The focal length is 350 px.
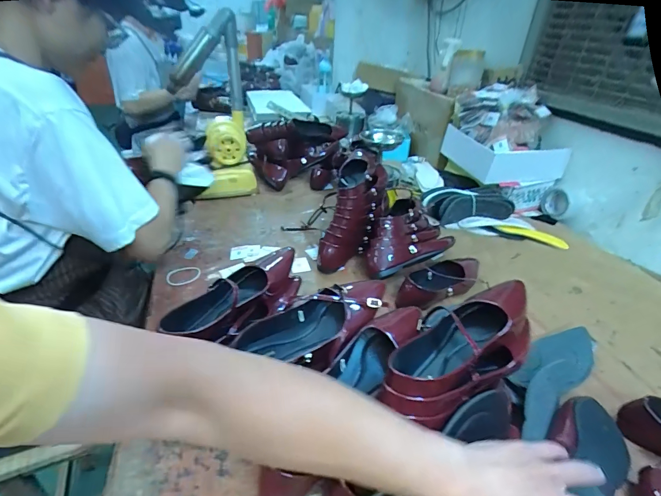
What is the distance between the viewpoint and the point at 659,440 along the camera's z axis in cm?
49.5

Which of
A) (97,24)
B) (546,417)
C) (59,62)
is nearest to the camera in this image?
(546,417)

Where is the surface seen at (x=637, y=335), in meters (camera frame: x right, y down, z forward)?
(0.624, 0.178, 0.716)

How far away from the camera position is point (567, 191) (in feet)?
3.73

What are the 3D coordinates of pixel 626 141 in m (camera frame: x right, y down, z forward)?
(0.836, -0.301, 0.995)

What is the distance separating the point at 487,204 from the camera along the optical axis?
3.526ft

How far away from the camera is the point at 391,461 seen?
27.8 centimetres

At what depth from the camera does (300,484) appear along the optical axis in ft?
1.30

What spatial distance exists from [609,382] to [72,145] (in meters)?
0.93

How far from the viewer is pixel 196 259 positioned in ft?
2.76

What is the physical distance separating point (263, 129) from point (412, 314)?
3.458 ft

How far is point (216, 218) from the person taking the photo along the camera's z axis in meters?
1.06

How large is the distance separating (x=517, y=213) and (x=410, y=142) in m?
0.58

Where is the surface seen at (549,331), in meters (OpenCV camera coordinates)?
(0.442, 0.169, 0.710)

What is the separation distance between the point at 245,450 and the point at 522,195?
1167 mm

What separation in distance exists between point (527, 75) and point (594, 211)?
0.55 m

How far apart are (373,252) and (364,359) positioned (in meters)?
0.33

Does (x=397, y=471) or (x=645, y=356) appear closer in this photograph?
(x=397, y=471)

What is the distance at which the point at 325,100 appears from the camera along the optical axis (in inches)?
86.03

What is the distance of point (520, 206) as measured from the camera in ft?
3.88

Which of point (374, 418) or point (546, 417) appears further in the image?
point (546, 417)

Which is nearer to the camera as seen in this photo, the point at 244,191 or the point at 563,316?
the point at 563,316

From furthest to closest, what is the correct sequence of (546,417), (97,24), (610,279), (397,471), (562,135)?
(562,135)
(610,279)
(97,24)
(546,417)
(397,471)
